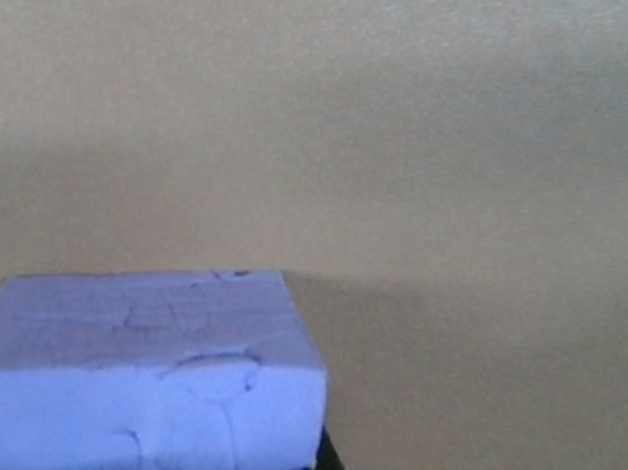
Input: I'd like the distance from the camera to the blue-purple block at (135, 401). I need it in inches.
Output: 4.7 inches
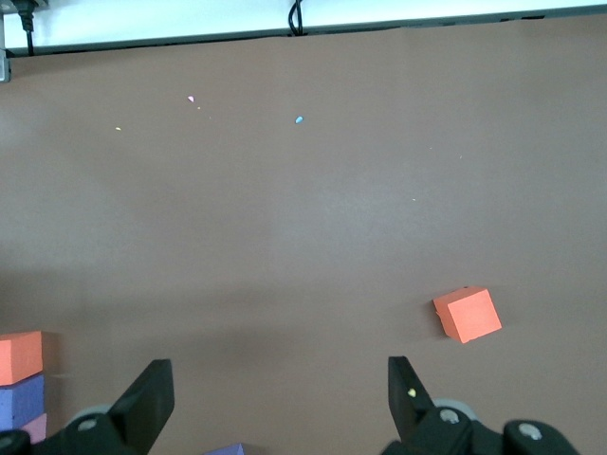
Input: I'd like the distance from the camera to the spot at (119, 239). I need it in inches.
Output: 22.6 inches
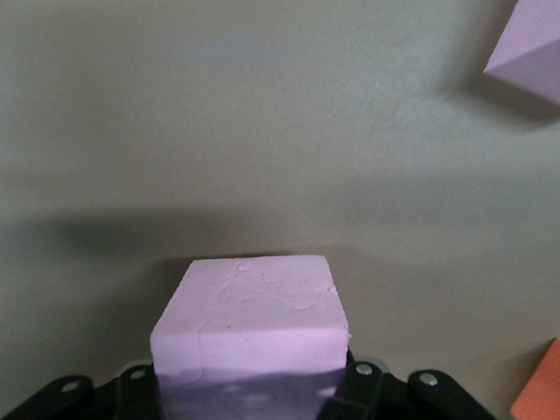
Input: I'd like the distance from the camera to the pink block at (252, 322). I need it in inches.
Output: 4.2 inches
